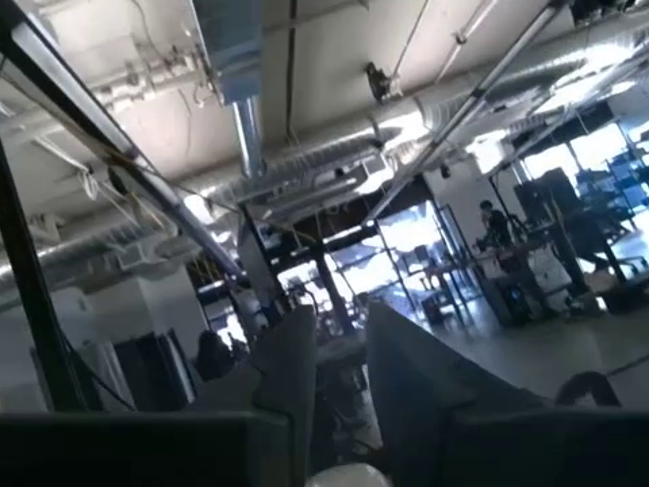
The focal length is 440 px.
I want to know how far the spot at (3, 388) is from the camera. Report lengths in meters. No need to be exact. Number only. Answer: 4.65
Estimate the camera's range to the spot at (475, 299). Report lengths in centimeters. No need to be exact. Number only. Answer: 485
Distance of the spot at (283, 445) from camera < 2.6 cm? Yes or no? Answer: no
